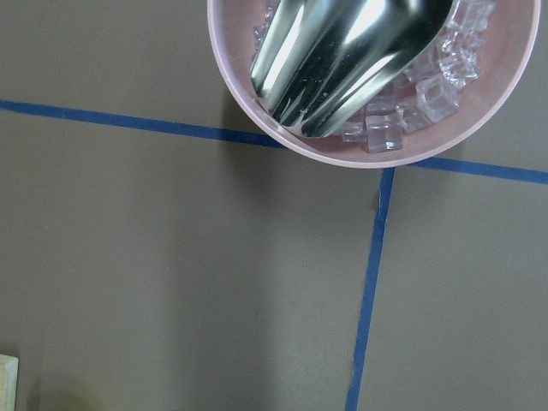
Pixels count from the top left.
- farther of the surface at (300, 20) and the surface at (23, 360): the surface at (23, 360)
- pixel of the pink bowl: (253, 104)
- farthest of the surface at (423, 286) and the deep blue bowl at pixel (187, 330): not in frame
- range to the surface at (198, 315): 355 mm
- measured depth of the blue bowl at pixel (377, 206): not visible
